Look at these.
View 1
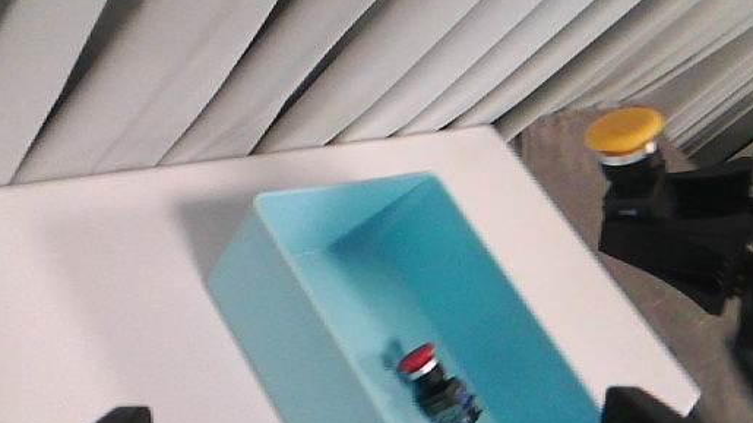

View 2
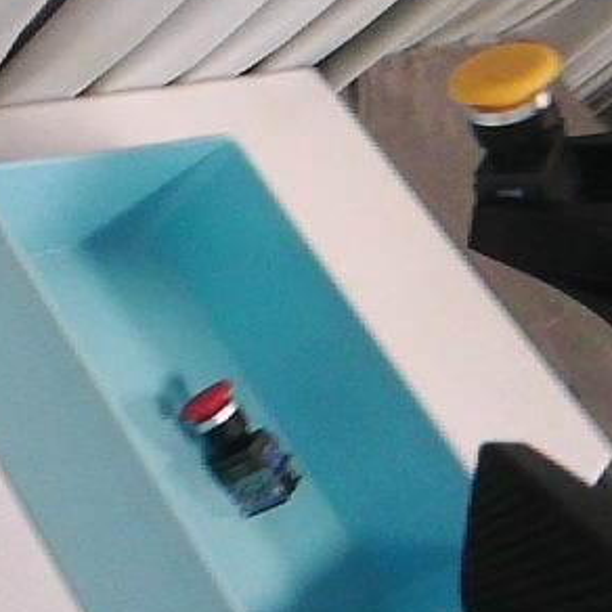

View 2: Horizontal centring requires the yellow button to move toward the left.
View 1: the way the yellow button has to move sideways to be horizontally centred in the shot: left.
